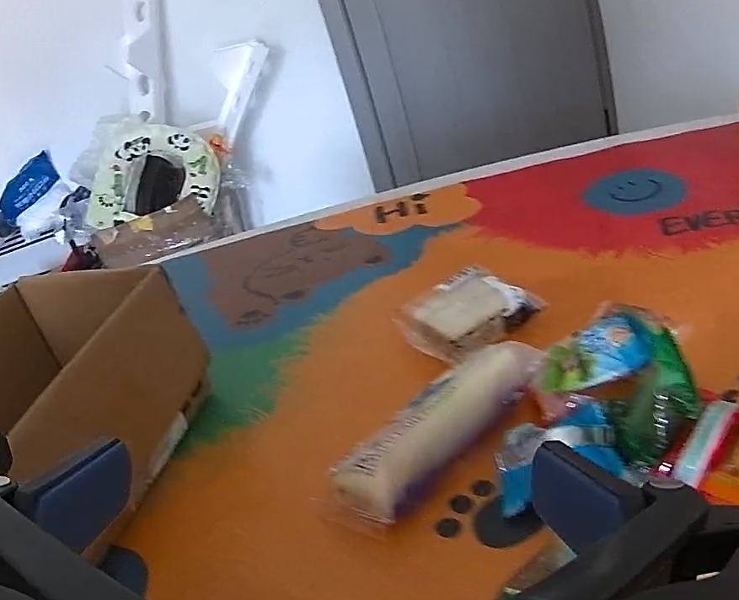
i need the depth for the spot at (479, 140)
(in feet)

About 6.7 feet

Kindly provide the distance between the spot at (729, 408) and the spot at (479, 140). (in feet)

About 6.2 feet

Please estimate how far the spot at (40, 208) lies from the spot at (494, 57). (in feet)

About 5.3 feet

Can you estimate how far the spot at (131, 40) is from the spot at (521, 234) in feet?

About 5.3 feet

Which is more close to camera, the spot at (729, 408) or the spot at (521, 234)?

The spot at (729, 408)

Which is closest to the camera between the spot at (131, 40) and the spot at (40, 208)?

The spot at (131, 40)

